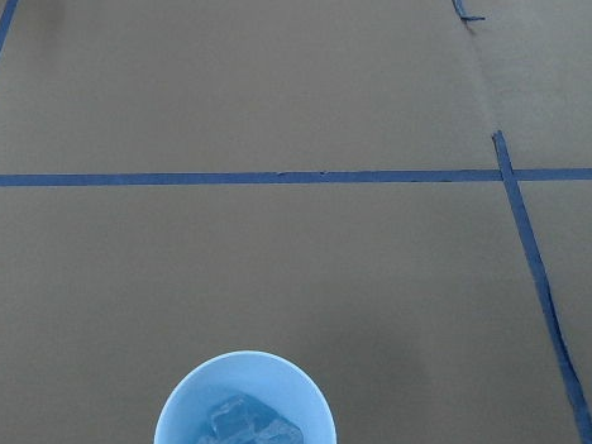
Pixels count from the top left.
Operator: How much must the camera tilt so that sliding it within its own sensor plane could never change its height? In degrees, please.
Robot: about 30°
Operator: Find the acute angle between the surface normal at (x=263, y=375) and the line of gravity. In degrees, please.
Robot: about 81°
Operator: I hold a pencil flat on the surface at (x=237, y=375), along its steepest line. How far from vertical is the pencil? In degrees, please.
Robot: about 8°
